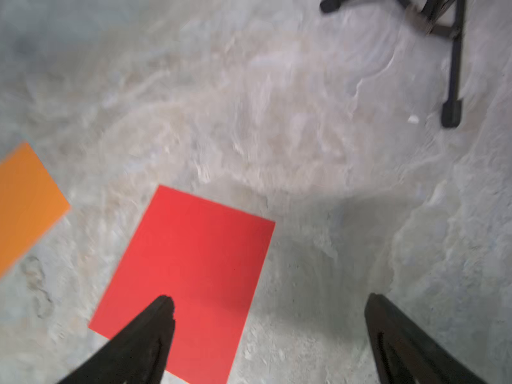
Relative to the gripper, the orange paper at <15, 204> is on the left.
Measured against the claw, the red paper at <194, 255> lies left.
The gripper's remaining advance to be level with the red paper at <194, 255> is 81 millimeters.
In this image, the depth of the orange paper at <15, 204> is roughly 231 millimeters.
